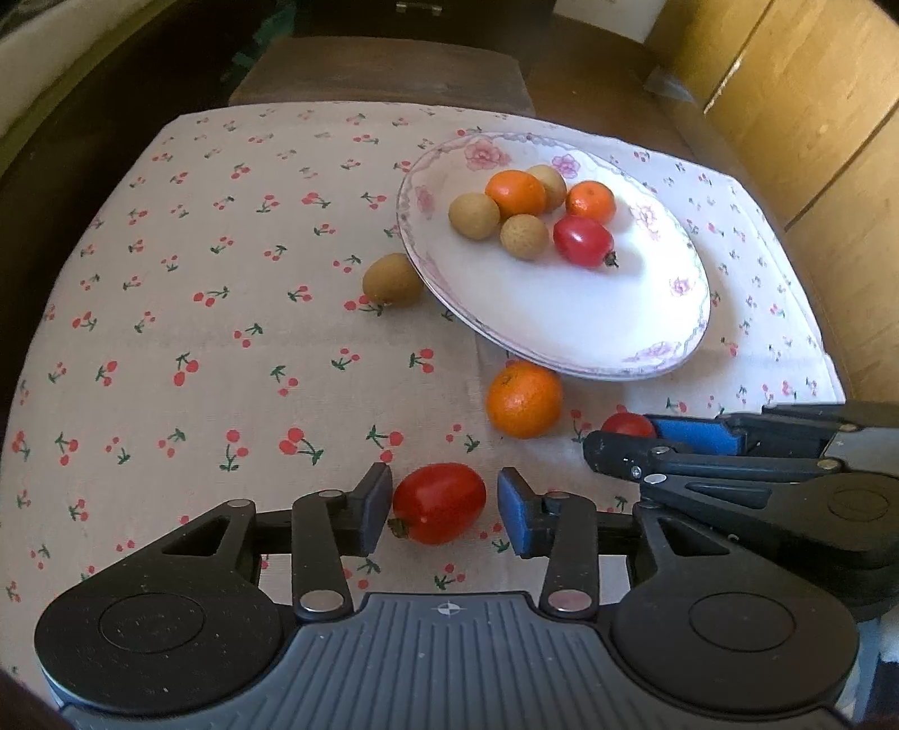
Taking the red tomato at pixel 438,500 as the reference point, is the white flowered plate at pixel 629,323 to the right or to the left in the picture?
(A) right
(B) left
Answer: A
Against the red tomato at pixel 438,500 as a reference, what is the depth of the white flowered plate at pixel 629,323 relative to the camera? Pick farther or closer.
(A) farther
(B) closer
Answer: A
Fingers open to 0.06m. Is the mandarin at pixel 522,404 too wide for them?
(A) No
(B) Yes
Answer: A
